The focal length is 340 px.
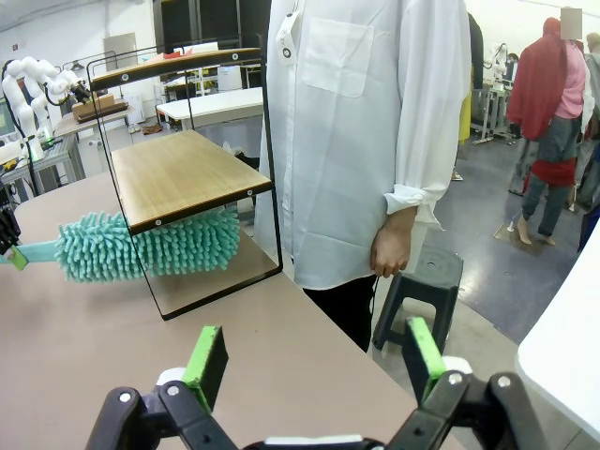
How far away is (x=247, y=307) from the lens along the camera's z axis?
0.493 m

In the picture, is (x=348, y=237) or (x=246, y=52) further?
(x=348, y=237)

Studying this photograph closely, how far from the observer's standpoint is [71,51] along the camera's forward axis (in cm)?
450.8

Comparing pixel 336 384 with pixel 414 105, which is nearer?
pixel 336 384

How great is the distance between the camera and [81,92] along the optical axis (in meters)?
1.965

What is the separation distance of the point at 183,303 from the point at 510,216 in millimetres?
2560

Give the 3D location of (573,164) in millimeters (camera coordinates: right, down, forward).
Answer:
(1707, -434, 1589)

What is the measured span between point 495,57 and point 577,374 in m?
4.663

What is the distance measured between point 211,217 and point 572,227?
2.801 m

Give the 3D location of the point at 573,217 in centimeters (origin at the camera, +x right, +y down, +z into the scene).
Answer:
(233.3, -14.4, 221.6)

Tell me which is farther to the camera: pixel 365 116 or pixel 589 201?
pixel 589 201

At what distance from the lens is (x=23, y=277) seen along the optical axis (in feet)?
1.803

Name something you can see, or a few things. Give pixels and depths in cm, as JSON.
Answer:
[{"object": "white shirt", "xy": [366, 140], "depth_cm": 54.5}]

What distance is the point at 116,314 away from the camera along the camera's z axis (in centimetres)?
47.6

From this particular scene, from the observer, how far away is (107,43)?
16.160 feet

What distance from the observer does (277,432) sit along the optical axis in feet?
1.060

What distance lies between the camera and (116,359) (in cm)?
40.2

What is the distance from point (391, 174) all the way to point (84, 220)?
0.506 m
